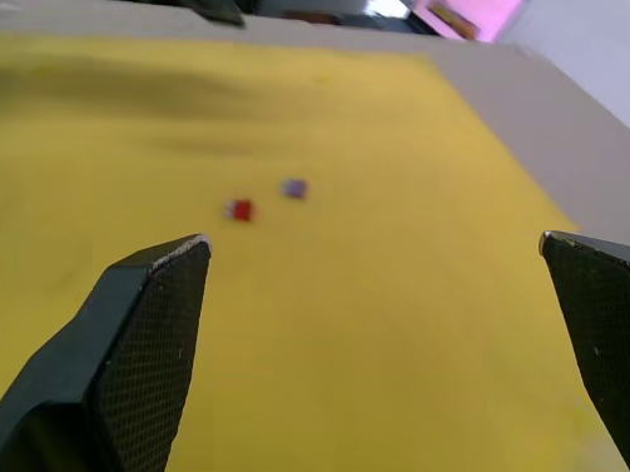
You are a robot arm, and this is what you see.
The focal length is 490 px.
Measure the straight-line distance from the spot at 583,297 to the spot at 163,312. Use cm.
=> 7.1 cm
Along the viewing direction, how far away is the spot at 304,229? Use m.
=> 0.335 m
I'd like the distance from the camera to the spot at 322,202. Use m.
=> 0.358 m
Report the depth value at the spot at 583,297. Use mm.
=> 87 mm
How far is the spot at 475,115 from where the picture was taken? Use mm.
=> 525 mm
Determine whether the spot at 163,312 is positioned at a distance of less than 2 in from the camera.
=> no
